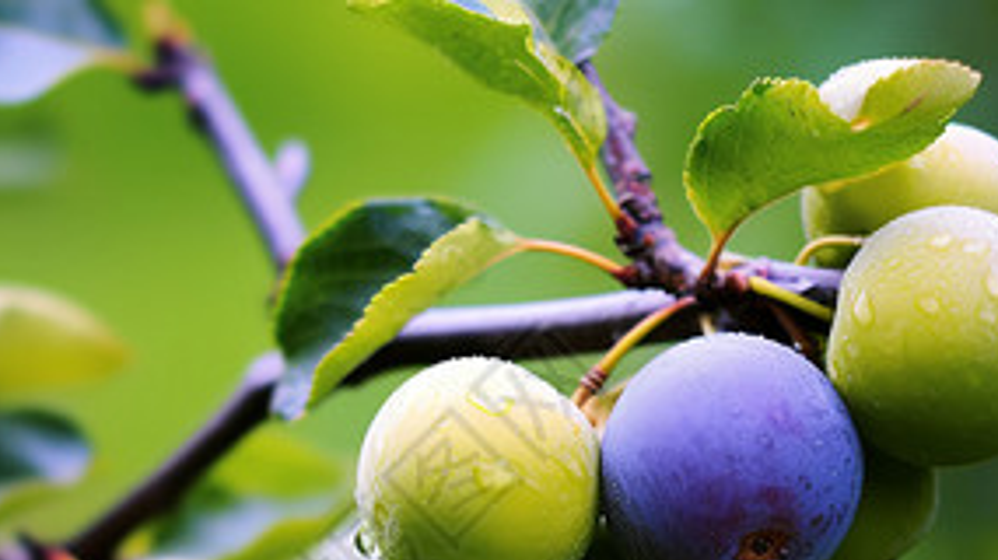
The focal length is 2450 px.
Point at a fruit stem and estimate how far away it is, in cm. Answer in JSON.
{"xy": [625, 348], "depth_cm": 32.3}
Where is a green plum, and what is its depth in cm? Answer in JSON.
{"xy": [950, 337], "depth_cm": 29.8}
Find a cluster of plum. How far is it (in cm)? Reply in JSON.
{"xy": [730, 446], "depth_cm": 30.1}
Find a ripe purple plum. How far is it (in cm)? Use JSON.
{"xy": [730, 470], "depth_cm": 30.1}
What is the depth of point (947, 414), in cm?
30.0
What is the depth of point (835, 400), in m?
0.31
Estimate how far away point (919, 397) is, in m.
0.30
